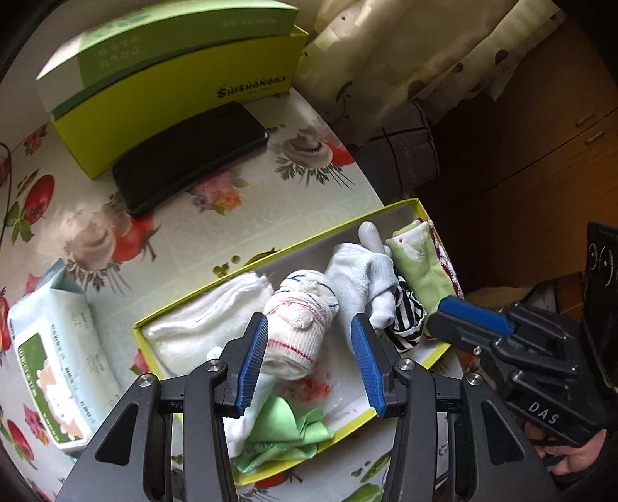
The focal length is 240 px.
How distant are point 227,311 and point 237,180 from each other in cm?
12.7

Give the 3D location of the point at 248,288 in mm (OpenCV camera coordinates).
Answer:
(-40, 20, 159)

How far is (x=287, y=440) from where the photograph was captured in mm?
131

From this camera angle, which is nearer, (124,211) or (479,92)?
(124,211)

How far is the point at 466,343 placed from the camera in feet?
0.35

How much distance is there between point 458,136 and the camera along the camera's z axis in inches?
24.16

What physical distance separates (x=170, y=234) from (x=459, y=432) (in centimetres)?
23.1

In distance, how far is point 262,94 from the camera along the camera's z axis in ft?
0.80

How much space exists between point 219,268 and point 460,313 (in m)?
0.19

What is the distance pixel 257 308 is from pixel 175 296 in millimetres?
74

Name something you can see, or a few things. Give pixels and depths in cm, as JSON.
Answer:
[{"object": "white glove", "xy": [355, 274], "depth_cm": 17.1}, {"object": "tall green carton", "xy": [155, 97], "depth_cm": 14.7}, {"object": "light green cloth", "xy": [282, 433], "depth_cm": 12.8}, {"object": "black-and-white striped cloth", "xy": [406, 328], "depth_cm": 18.6}, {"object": "green towel", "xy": [421, 267], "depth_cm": 20.5}, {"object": "black phone", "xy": [189, 162], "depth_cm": 19.4}]

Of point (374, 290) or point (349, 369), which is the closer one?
point (374, 290)

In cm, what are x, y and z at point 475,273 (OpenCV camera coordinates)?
(70.7, 6.1, 81.8)

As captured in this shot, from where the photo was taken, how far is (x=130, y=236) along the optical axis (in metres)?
0.17

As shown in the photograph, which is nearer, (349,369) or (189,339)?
(189,339)

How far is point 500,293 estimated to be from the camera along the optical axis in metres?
0.70

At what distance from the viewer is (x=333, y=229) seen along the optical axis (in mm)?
189

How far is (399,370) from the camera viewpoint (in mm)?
75
